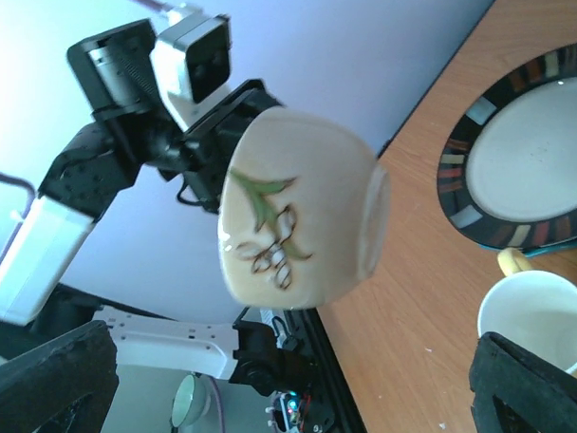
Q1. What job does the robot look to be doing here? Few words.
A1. Handling dishes on a table

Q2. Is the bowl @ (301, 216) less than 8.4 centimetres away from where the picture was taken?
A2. nope

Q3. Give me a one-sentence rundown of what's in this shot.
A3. A black and white robot arm holds a cream, flower-decorated bowl or cup tilted over a wooden table with a white mug and a dark-rimmed plate on it.

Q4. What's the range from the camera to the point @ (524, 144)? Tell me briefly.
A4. Roughly 39.2 centimetres from the viewpoint.

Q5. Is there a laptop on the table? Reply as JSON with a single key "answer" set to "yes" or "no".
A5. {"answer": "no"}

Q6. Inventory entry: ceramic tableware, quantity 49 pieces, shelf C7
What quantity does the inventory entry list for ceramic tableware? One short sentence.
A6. The entry lists 49 pieces.

